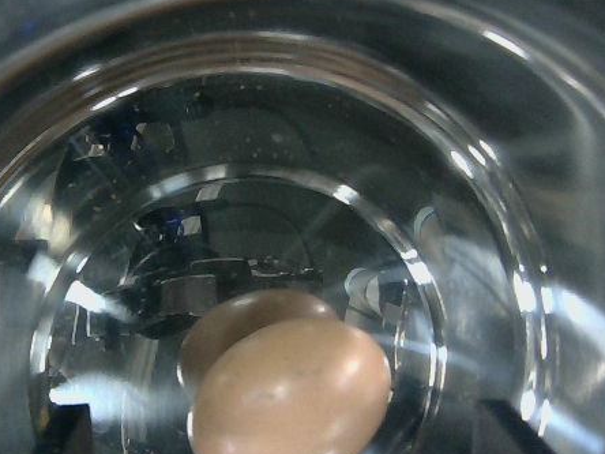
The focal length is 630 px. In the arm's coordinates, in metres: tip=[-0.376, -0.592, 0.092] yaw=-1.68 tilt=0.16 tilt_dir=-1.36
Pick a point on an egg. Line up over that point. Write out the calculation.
Egg: at (290, 402)
Spot straight below the gripper: (278, 416)
Error right in the picture ≈ 0.003 m
Error up in the picture ≈ 0.004 m
Picture right, in the arm's axes = (cos(yaw), sin(yaw)) = (cos(-1.68), sin(-1.68)) = (-0.109, -0.994)
Picture up, in the arm's axes = (-sin(yaw), cos(yaw)) = (0.994, -0.109)
Move = error right × picture right + error up × picture up = 0.003 × (-0.109, -0.994) + 0.004 × (0.994, -0.109) = (0.004, -0.003) m
New position = tip + move = (-0.376, -0.592) + (0.004, -0.003) = (-0.372, -0.595) m
Distance to move = √(0.004² + (-0.003)²) = 0.005 m
Lined up before the move (within 0.02 m)? 0.005 < 0.02, so yes
